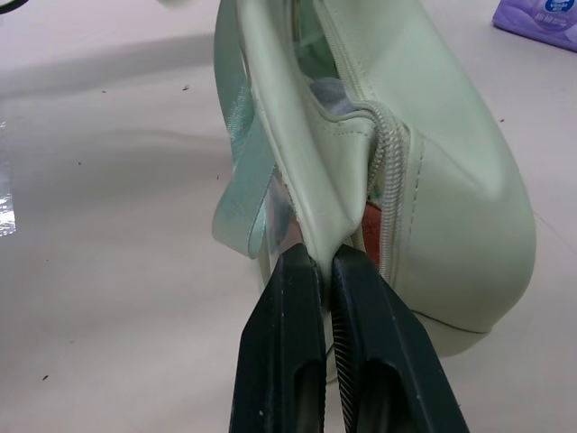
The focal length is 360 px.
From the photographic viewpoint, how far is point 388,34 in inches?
5.06

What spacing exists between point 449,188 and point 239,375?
0.076 m

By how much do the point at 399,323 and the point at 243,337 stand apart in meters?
0.029

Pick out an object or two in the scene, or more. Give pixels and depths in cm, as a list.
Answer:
- zip [389,179]: 9.7 cm
- purple packet [535,19]: 40.4 cm

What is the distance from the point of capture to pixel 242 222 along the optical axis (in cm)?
14.4

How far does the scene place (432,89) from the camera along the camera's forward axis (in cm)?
12.1

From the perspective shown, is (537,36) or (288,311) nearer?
(288,311)

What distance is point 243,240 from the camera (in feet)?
0.496

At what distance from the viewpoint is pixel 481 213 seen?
102 millimetres

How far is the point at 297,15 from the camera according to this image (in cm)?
12.0

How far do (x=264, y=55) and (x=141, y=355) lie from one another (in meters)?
0.180

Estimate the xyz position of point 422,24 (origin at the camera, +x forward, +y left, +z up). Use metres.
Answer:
(0.137, -0.054, 0.075)

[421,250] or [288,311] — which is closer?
[288,311]

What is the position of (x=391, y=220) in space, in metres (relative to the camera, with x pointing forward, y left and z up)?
(0.101, -0.030, -0.001)

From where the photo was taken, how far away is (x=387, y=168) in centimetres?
9.7

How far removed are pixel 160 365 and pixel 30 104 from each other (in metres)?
0.297

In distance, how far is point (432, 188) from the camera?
10.0 centimetres

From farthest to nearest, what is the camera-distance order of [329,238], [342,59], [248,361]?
[342,59] > [329,238] > [248,361]
